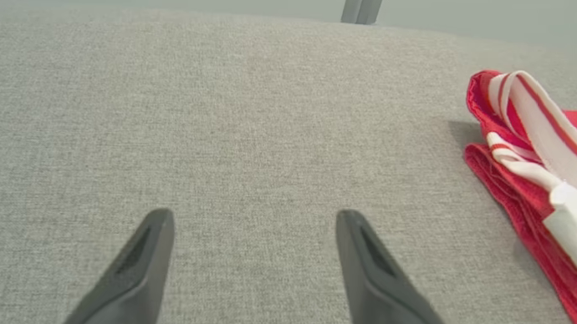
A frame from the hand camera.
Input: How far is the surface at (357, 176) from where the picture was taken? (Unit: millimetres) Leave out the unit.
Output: 213
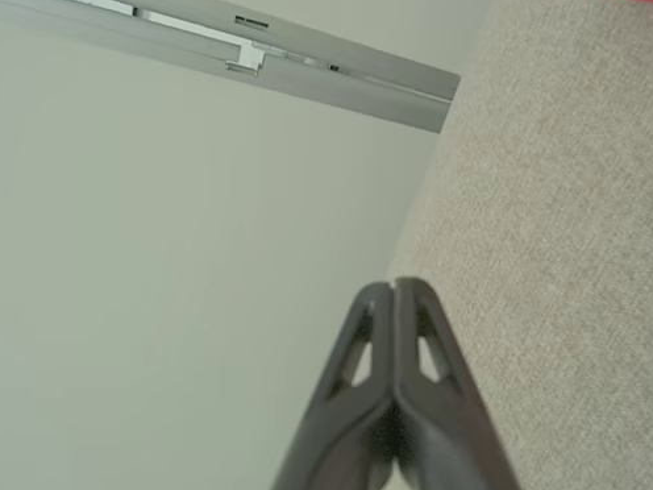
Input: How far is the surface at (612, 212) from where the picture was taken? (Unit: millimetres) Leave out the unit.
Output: 207
